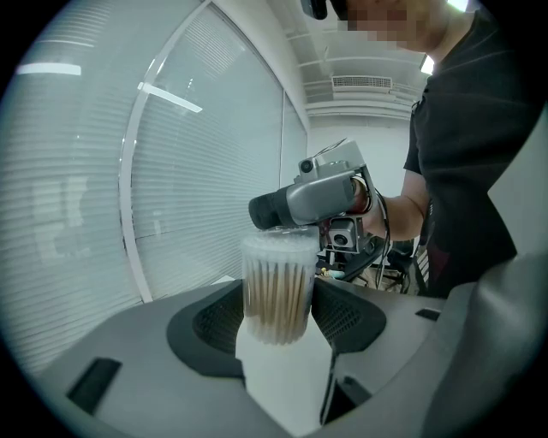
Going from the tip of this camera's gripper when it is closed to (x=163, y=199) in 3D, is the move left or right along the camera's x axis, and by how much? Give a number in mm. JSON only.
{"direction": "left", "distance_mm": 388}

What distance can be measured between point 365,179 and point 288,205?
11.7 centimetres

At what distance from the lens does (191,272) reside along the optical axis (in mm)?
473

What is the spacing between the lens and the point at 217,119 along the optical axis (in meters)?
0.50

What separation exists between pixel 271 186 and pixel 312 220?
1001mm

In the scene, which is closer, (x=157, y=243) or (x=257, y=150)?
(x=157, y=243)

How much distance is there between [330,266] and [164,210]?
57.75 inches

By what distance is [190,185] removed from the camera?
448 millimetres

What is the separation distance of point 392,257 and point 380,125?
2.23 meters

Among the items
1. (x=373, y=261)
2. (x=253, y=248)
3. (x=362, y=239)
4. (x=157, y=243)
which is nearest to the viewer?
(x=253, y=248)

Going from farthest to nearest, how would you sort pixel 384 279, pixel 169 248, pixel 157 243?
pixel 384 279
pixel 169 248
pixel 157 243

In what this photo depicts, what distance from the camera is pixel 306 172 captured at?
16.2cm

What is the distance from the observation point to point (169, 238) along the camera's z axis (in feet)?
1.28

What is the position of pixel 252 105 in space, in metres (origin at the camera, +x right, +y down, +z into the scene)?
(-0.151, -0.751, 0.689)

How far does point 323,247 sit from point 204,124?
0.64m

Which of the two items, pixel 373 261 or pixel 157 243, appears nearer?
pixel 157 243

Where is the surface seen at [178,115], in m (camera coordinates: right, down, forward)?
(-0.359, -0.387, 0.336)

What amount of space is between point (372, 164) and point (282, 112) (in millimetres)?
1648

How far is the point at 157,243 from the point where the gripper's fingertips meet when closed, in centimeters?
47.4

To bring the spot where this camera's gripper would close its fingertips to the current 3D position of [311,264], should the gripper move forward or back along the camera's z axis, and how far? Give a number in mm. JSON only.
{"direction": "back", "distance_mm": 34}

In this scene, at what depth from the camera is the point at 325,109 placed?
1.69 m

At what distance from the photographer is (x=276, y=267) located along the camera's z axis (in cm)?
7.3

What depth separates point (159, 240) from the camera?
356 mm

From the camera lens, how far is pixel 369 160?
173.4 centimetres

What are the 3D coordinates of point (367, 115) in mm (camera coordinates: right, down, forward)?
(1558, -1744, 1538)

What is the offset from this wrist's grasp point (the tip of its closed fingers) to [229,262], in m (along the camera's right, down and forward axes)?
(-0.266, 0.193, 0.574)

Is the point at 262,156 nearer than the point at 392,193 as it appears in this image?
Yes
